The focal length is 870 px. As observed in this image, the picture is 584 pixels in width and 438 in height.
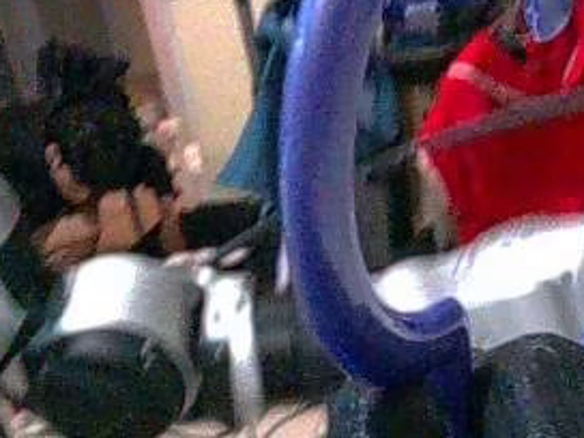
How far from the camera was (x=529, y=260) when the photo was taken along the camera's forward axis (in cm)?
33.8

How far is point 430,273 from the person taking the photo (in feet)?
1.176

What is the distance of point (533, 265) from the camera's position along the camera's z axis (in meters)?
0.335

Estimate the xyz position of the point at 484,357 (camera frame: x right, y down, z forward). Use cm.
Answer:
(2.0, 1.5, 8.9)

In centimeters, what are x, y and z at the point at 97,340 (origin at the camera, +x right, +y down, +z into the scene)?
(-7.3, 4.6, 33.5)

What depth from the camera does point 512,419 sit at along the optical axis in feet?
0.246

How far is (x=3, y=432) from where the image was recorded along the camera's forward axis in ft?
1.211

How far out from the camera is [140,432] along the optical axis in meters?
0.350

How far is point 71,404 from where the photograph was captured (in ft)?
1.124

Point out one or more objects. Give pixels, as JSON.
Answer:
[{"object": "blue hanger", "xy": [348, 108]}]

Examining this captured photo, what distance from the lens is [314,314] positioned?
72 mm
